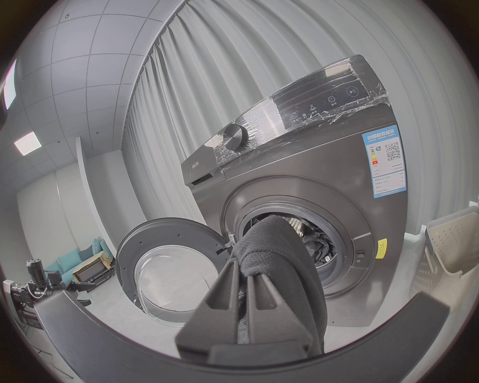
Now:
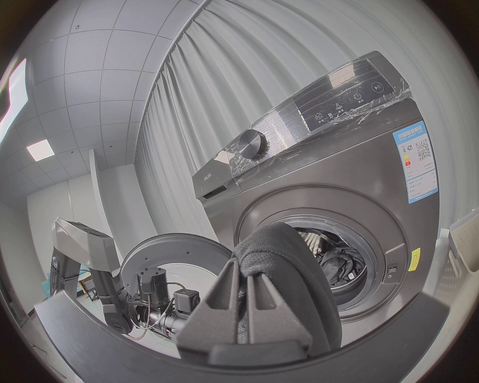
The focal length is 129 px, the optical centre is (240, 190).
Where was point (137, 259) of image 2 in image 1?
[132, 243]
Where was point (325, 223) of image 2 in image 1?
[298, 209]
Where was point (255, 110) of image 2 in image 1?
[244, 97]
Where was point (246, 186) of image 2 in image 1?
[230, 174]
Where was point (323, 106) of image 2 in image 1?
[299, 107]
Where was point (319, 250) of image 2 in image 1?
[300, 234]
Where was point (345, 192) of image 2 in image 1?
[315, 184]
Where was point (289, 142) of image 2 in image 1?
[267, 137]
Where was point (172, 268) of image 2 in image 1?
[164, 250]
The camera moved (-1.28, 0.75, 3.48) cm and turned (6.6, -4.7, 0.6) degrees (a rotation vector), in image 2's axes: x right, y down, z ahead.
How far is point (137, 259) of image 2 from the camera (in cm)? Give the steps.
Same point in image 1: (132, 243)
Lens distortion: too large to triangulate
Estimated depth ≈ 29.2 cm
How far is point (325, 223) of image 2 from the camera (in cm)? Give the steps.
Same point in image 1: (298, 209)
Lens distortion: too large to triangulate
Estimated depth ≈ 21.2 cm
